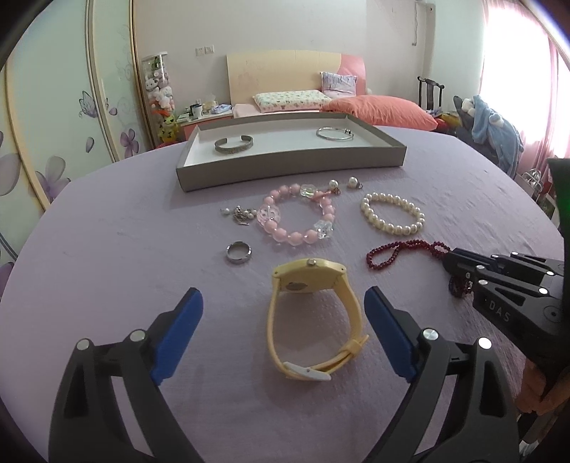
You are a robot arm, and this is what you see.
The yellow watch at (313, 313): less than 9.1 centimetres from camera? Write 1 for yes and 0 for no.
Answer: 0
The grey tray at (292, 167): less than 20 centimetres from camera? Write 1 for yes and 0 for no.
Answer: 0
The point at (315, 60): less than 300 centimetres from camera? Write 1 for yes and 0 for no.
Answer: 1
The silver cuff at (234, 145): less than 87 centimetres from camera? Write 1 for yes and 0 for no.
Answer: 1
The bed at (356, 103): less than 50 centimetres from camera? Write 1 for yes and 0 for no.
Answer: 0
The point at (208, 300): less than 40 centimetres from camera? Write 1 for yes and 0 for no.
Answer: 1
